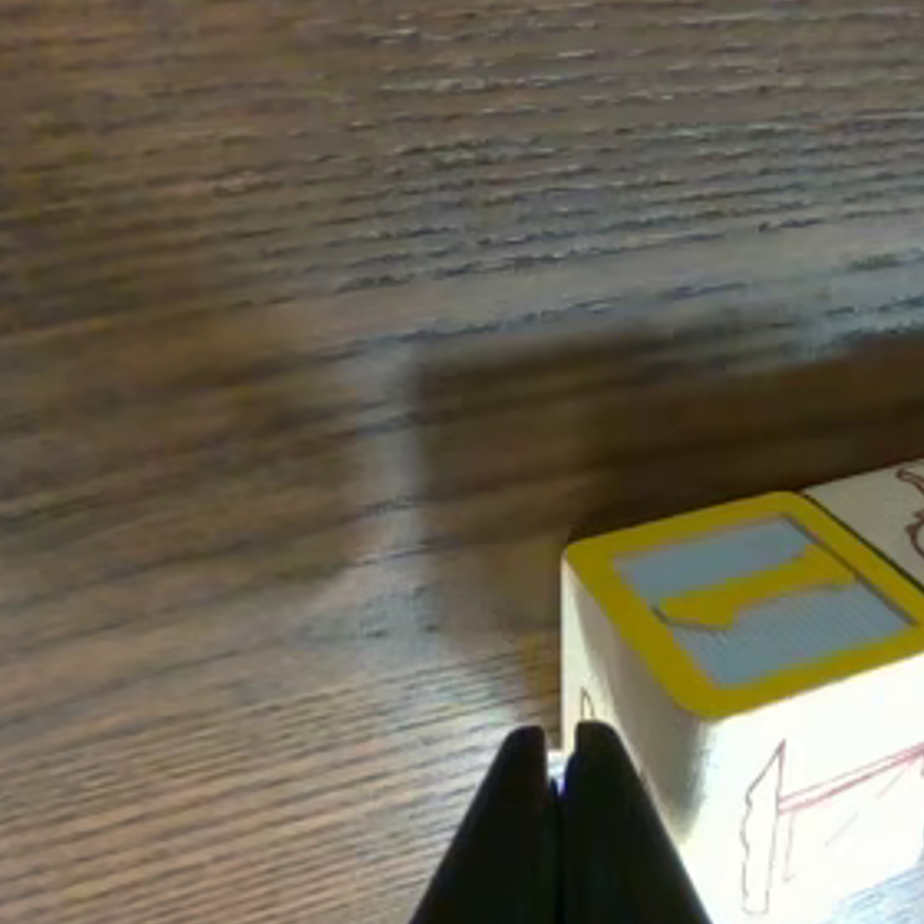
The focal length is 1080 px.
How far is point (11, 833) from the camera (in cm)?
10.1
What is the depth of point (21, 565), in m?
0.091
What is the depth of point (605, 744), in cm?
8.6
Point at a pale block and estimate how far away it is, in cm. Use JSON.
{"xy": [760, 658], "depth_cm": 9.5}
